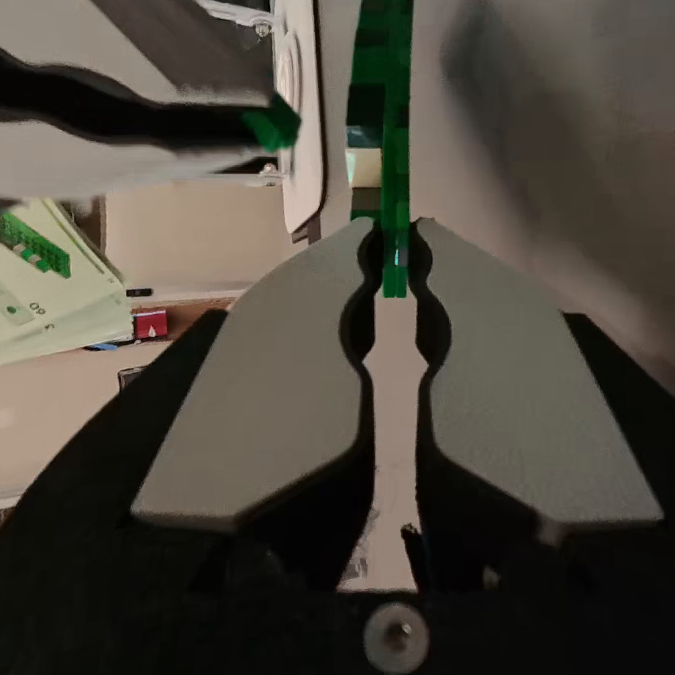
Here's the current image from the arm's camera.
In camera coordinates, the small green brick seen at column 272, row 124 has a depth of 11.6 centimeters.
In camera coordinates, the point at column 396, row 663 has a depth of 5.4 centimeters.
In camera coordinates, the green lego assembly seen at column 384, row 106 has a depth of 13.3 centimeters.
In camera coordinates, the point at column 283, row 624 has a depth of 5.6 centimeters.
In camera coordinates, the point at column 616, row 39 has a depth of 10.1 centimeters.
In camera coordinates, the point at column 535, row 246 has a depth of 14.0 centimeters.
